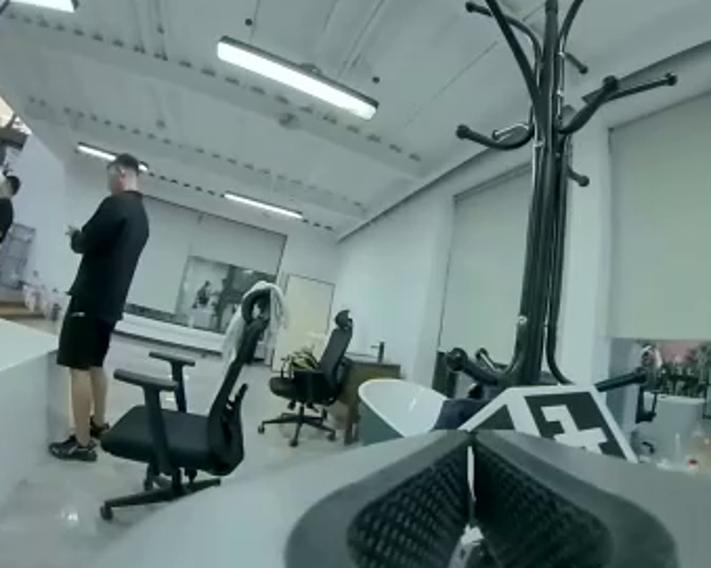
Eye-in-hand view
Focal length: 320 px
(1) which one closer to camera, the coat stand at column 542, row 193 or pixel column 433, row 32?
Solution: The coat stand at column 542, row 193
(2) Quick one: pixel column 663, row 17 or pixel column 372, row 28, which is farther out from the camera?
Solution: Pixel column 372, row 28
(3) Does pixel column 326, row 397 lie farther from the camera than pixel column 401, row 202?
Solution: No
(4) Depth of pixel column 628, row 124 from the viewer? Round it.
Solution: Roughly 134 centimeters
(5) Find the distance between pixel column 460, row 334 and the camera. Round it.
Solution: Roughly 270 centimeters
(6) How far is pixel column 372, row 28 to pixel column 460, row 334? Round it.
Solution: Roughly 251 centimeters
